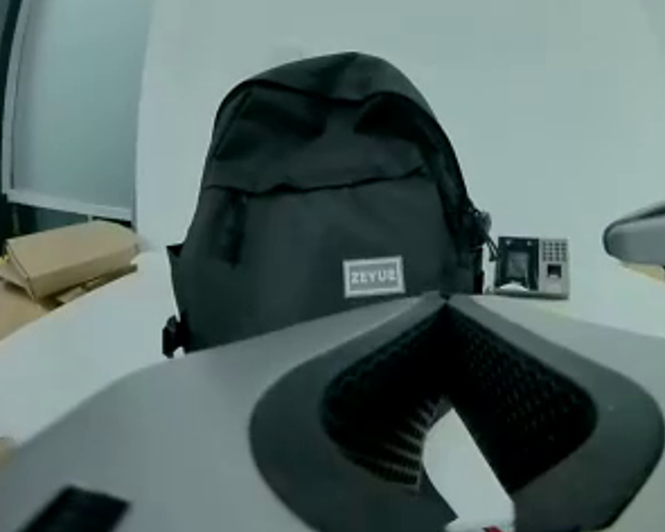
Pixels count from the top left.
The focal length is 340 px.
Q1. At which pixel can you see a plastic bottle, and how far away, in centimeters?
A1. not found

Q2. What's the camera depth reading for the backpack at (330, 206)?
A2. 32.1 cm

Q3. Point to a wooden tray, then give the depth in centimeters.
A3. no wooden tray in this image

